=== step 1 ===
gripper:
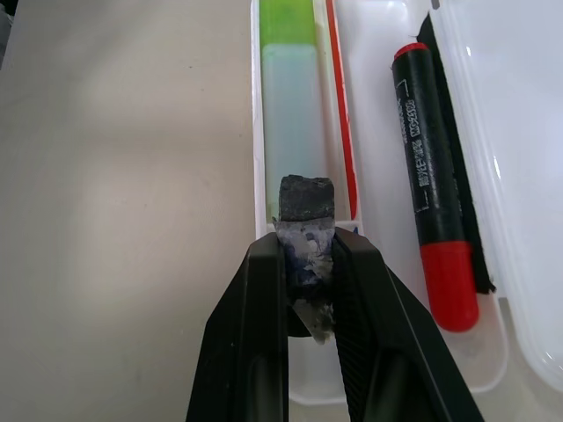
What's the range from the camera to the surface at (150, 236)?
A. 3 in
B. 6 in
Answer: B.
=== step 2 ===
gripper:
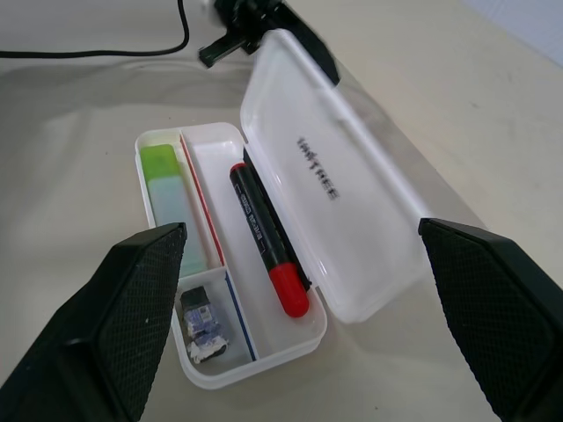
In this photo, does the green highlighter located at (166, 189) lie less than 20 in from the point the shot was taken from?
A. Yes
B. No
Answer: A.
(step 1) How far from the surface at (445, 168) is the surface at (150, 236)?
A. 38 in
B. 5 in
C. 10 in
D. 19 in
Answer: B.
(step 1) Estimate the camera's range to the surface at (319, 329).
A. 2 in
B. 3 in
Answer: B.
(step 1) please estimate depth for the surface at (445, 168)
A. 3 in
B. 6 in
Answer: B.
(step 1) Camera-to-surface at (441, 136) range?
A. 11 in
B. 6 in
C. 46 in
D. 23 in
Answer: B.
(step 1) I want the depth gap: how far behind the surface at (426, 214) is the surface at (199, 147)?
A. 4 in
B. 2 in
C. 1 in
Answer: C.
